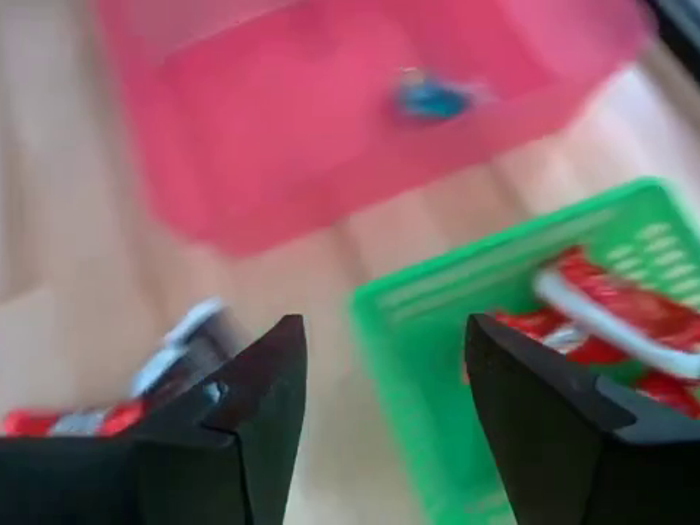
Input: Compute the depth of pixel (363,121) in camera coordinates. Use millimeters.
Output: I'd say 296 mm.
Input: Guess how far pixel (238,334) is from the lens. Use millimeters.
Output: It's roughly 256 mm from the lens.
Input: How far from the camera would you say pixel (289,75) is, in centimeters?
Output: Somewhere near 31.4 cm.
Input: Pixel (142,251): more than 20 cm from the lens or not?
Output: yes
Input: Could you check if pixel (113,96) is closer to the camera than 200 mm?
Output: no
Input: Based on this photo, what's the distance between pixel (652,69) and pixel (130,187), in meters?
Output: ~0.334 m
